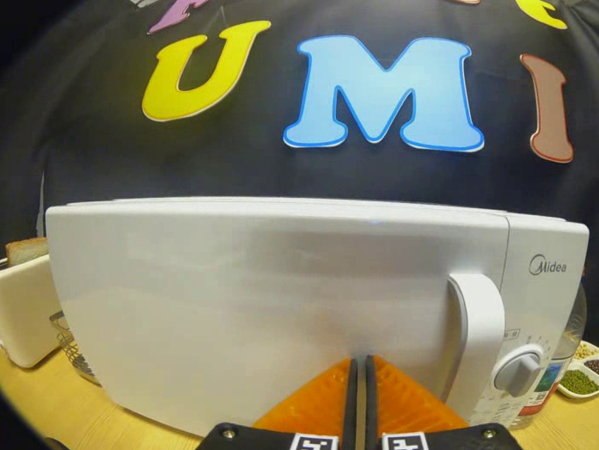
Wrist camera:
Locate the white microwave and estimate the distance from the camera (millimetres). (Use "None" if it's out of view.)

(288, 306), 125 mm

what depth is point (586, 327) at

The depth of point (586, 327) is 350 mm.

